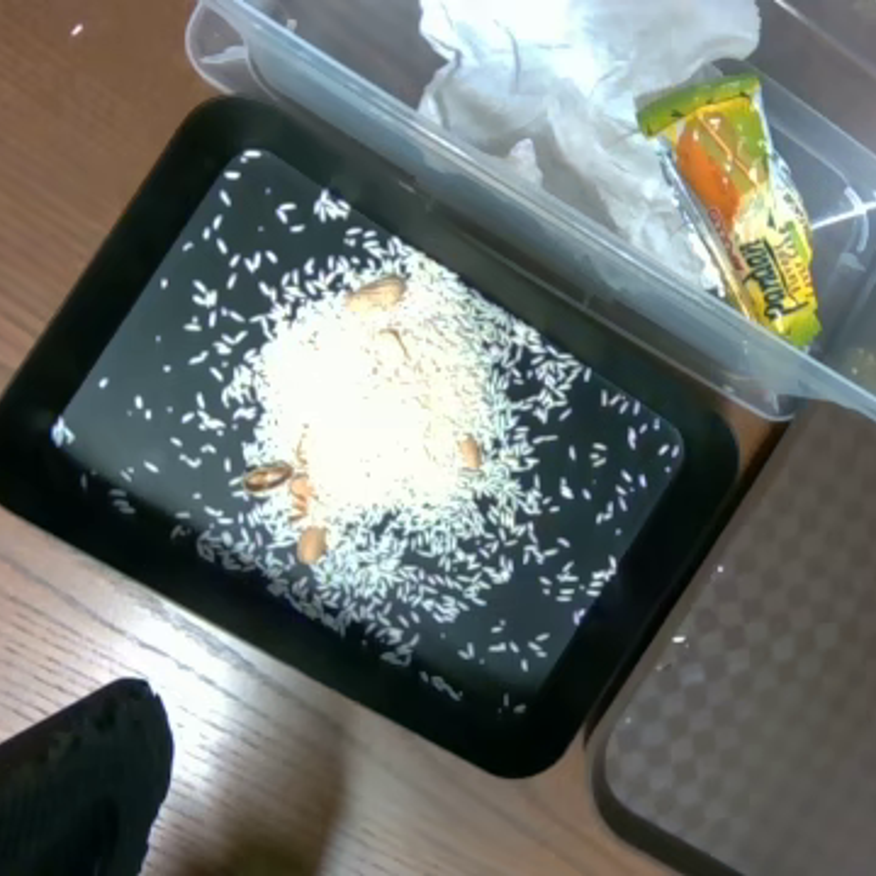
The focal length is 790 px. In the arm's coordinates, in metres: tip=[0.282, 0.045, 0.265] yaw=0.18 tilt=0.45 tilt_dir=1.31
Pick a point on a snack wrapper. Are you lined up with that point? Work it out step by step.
Snack wrapper: at (728, 173)
Where the gripper would land: (399, 480)
Gap right in the image: about 0.138 m
Gap up in the image: about 0.135 m
Image right, in the arm's axes = (cos(yaw), sin(yaw)) = (cos(0.18), sin(0.18)) = (0.984, 0.179)
Image up, in the arm's axes = (-sin(yaw), cos(yaw)) = (-0.179, 0.984)
Move = gap right * image right + gap up * image up = 0.138 * (0.984, 0.179) + 0.135 * (-0.179, 0.984) = (0.112, 0.158) m
Goal = tip + move = (0.282, 0.045) + (0.112, 0.158) = (0.394, 0.203) m
Length of the move = sqrt(0.112^2 + 0.158^2) = 0.194 m
Lined up (within 0.02 m)? 0.194 >= 0.02, so no
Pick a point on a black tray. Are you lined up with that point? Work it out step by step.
Black tray: at (512, 740)
Where the gripper would land: (399, 480)
Gap right in the image: about 0.052 m
Gap up in the image: about -0.124 m
Image right, in the arm's axes = (cos(yaw), sin(yaw)) = (cos(0.18), sin(0.18)) = (0.984, 0.179)
Image up, in the arm's axes = (-sin(yaw), cos(yaw)) = (-0.179, 0.984)
Move = gap right * image right + gap up * image up = 0.052 * (0.984, 0.179) + (-0.124) * (-0.179, 0.984) = (0.073, -0.113) m
Goal = tip + move = (0.282, 0.045) + (0.073, -0.113) = (0.355, -0.068) m
Length of the move = sqrt(0.073^2 + (-0.113)^2) = 0.135 m
Lined up (within 0.02 m)? 0.135 >= 0.02, so no
